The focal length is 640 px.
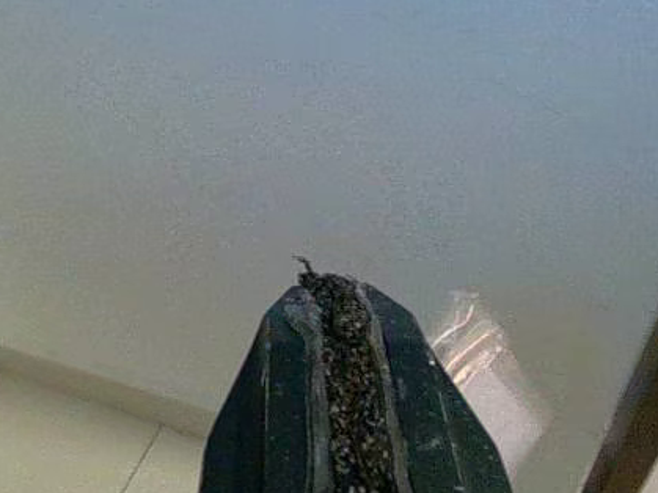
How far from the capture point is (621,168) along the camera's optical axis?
1.331ft

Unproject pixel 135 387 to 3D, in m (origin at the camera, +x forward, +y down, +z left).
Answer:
(0.785, 0.176, 0.242)

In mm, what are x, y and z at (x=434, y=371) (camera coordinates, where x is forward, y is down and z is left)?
(84, 16, -13)

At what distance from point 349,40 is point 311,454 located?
347 millimetres

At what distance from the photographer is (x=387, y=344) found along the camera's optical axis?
3.43 inches

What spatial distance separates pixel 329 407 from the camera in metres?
0.077

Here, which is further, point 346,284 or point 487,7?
point 487,7

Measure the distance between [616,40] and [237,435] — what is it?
13.49 inches

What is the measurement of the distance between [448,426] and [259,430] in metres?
0.022

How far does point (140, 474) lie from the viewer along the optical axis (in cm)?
89.7

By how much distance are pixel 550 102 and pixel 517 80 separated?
24 millimetres

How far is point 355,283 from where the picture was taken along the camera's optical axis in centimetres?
10.2

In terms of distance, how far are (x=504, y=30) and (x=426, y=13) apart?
4.4cm

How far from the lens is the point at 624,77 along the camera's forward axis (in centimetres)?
36.2

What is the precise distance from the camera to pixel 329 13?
0.375 m

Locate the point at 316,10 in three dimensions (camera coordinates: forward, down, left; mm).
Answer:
(375, -139, 8)

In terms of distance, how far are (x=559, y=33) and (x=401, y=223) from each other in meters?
0.172

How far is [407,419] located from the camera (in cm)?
7.6

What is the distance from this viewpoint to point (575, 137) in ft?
1.301
